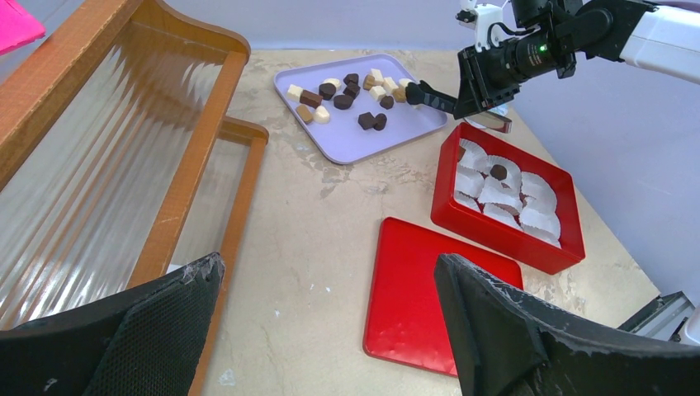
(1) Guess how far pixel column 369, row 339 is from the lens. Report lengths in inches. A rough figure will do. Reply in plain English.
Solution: In camera coordinates, pixel column 369, row 339 has a depth of 17 inches.
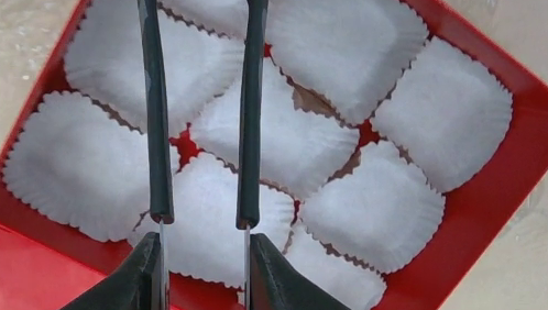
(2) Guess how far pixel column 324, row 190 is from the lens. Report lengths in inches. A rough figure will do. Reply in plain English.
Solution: In camera coordinates, pixel column 324, row 190 has a depth of 12 inches.
